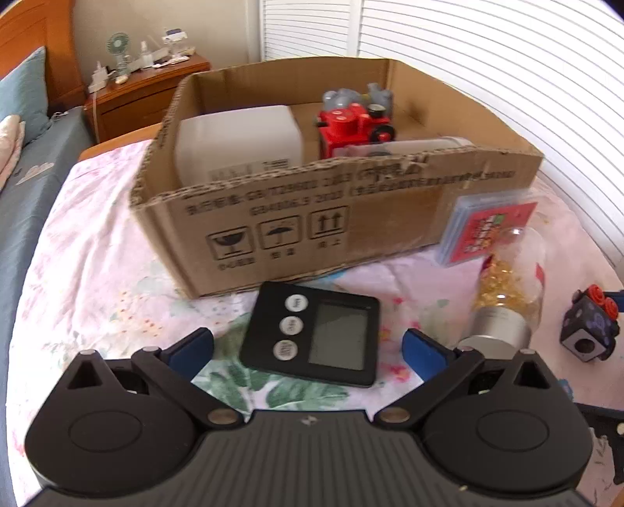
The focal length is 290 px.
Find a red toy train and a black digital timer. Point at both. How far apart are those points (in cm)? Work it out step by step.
Red toy train: at (351, 129), depth ≈ 17.7 cm
Black digital timer: at (312, 335), depth ≈ 14.6 cm
Difference in the image plane ≈ 12.8 cm
Depth difference = 17.7 − 14.6 = 3.1 cm
Distance = √(difference in the image plane² + depth difference²) = √(12.8² + 3.1²) = 13.2 cm
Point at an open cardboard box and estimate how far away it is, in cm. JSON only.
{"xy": [312, 210], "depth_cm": 13.3}
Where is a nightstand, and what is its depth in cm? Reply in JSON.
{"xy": [144, 97], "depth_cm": 76.4}
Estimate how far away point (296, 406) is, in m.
0.130
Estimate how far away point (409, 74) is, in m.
0.272
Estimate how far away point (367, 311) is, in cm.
15.4
